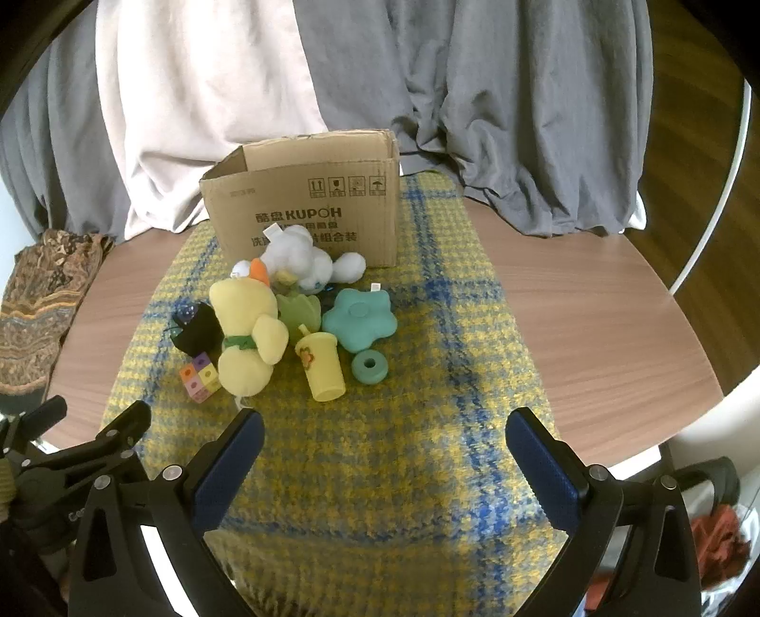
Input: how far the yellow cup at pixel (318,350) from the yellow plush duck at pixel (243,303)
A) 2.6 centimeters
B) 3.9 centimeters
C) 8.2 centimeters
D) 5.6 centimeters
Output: C
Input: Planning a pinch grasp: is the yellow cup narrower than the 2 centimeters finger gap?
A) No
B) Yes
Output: A
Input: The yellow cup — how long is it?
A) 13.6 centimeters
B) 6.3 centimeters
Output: B
